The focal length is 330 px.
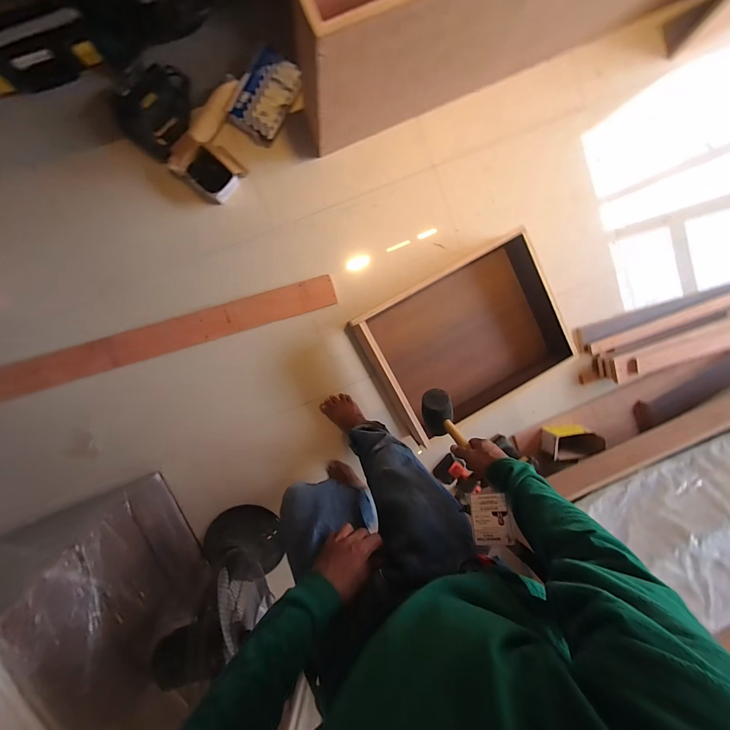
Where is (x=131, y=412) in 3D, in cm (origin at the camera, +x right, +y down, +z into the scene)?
(-80.4, 16.4, 113.4)

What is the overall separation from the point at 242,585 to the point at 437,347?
1043mm

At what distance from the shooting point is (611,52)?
1.109 meters

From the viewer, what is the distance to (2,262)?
43.52 inches

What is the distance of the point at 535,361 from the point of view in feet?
3.875

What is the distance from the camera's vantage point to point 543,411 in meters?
1.258

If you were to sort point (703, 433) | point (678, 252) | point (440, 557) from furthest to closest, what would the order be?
point (678, 252) > point (703, 433) > point (440, 557)

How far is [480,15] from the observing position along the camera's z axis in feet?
2.612

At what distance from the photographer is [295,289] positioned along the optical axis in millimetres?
1117

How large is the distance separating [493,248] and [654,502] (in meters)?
0.887

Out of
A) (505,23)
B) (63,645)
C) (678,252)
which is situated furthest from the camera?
(678,252)

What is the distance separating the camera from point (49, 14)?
0.867 m

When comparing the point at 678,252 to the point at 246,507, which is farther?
the point at 678,252

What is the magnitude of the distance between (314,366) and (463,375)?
0.552 meters

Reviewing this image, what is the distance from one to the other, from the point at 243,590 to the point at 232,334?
33.12 inches

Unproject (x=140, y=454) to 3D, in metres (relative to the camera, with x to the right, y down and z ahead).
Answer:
(-0.800, 0.320, 1.172)

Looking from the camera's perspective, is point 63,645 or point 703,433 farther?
point 703,433

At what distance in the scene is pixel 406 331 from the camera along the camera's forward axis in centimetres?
121.0

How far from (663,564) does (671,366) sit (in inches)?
32.35

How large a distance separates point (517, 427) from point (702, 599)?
62.2 cm

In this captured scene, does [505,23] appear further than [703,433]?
No

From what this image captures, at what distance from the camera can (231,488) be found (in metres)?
1.235

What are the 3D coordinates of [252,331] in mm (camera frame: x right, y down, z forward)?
(-394, -117, 1150)
